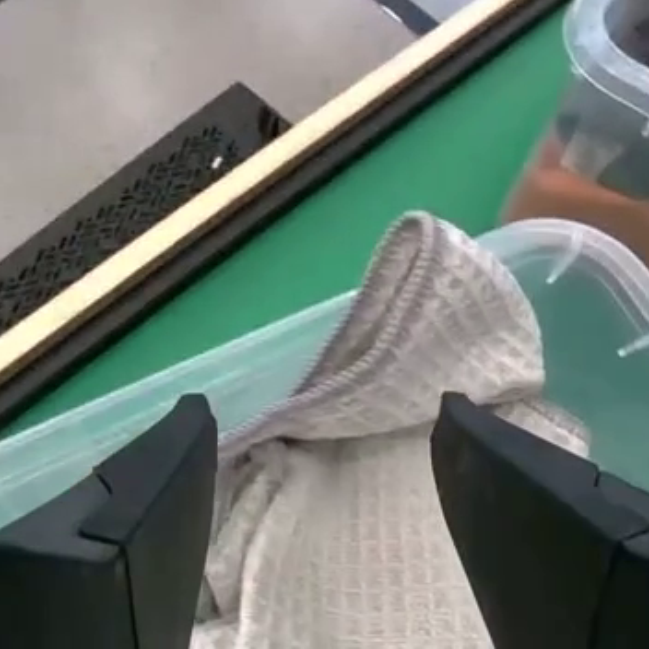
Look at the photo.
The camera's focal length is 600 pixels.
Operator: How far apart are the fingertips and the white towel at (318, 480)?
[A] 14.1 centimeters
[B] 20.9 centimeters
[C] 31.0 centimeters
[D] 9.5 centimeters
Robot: D
